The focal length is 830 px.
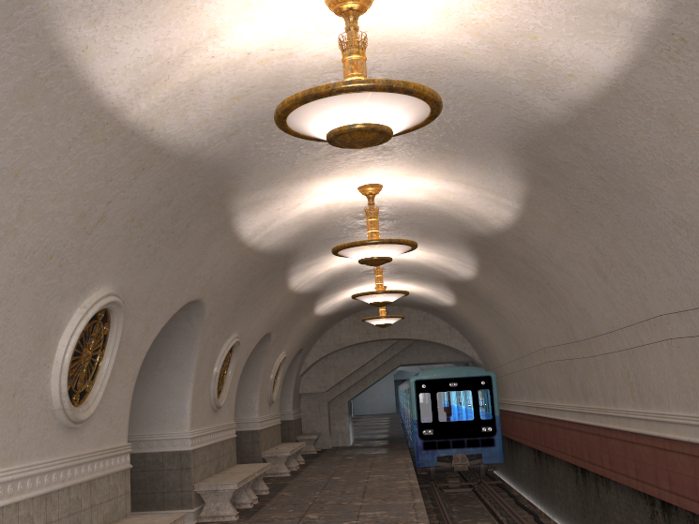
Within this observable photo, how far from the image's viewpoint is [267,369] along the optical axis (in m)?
17.8

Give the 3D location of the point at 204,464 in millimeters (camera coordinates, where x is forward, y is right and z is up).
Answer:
(12035, -2116, -2946)

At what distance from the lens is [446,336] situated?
23845mm

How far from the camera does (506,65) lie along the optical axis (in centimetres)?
592

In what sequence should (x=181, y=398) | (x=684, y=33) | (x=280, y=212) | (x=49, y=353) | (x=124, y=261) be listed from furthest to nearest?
(x=181, y=398) > (x=280, y=212) > (x=124, y=261) > (x=49, y=353) > (x=684, y=33)

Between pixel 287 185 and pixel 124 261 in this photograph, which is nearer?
pixel 124 261

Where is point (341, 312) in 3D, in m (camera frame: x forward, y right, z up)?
(22.22, -0.23, -1.35)

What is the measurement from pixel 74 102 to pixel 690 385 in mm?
6051

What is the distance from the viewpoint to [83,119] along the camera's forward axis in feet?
16.7

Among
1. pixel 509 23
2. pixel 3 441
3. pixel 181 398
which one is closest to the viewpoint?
pixel 509 23

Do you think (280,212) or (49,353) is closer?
(49,353)

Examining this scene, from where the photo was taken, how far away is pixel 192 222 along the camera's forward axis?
8.06m

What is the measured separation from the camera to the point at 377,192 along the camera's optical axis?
9.82 meters

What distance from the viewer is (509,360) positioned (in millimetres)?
18623

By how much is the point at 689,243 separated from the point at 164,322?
17.9ft

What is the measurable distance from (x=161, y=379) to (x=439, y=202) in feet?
14.8

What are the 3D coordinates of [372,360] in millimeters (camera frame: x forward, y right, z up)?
(25486, 679, -3006)

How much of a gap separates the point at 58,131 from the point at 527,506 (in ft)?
51.2

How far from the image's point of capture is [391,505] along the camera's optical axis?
1193cm

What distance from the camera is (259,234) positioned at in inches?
400

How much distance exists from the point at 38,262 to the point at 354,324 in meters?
18.5

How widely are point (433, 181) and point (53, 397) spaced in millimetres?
4845
